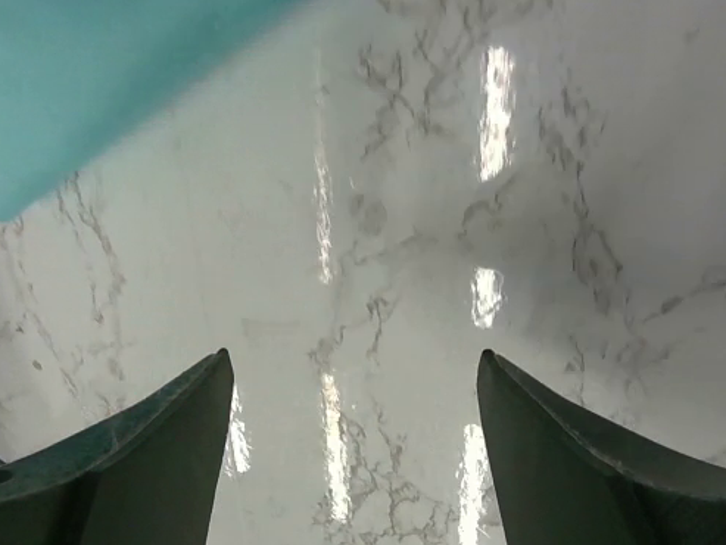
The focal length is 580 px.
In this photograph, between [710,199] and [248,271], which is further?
[248,271]

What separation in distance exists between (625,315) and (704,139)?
0.146 feet

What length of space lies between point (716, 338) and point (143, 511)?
0.412 ft

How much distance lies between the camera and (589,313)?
146mm

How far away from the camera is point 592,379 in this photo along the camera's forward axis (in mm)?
152

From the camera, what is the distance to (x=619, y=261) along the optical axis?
5.41 inches

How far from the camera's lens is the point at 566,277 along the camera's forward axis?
14.6 cm

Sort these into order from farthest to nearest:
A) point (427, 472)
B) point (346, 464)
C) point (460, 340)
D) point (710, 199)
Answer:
point (346, 464)
point (427, 472)
point (460, 340)
point (710, 199)

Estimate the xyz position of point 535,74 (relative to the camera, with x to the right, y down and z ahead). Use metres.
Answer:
(0.039, -0.045, 0.133)

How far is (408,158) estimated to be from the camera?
15.9 cm

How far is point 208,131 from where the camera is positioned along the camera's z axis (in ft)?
0.646

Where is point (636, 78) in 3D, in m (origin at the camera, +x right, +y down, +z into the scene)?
(0.058, -0.041, 0.122)

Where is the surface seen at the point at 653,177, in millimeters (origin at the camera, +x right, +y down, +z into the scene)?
(64, -21, 127)

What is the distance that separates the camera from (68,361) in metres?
0.328

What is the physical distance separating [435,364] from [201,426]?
0.271 feet

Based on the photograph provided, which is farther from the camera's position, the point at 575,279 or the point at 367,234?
the point at 367,234

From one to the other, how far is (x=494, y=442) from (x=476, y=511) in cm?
7.3

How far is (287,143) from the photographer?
7.08 inches

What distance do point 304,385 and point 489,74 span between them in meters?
0.132

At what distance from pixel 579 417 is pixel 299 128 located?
0.383 ft

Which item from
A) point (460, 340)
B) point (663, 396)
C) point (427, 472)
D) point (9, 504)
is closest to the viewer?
point (9, 504)

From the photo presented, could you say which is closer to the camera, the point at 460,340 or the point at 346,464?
the point at 460,340

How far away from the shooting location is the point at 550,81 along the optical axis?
13.2cm
